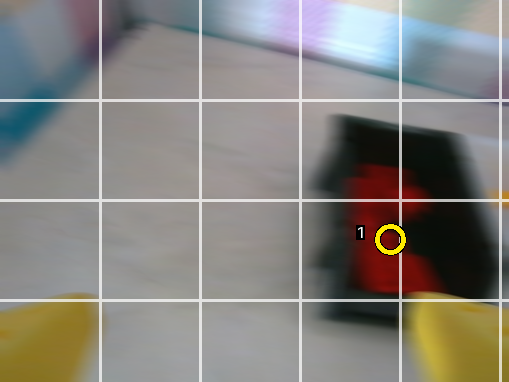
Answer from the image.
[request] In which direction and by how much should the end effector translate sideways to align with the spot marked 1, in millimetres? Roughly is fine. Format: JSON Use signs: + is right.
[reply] {"right_mm": 118}
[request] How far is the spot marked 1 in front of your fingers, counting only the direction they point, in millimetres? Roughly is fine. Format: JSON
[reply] {"answer_mm": 150}
